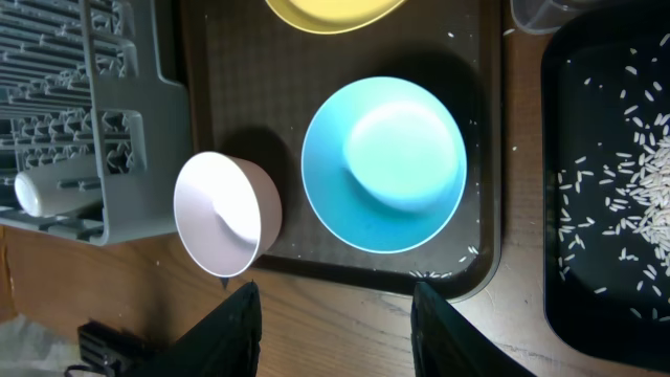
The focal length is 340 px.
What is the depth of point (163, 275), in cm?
46.0
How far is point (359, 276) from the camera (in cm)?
30.0
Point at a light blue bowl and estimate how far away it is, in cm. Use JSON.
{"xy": [384, 162], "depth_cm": 27.0}
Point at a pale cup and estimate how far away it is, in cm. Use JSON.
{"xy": [52, 192], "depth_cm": 40.1}
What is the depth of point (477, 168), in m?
0.240
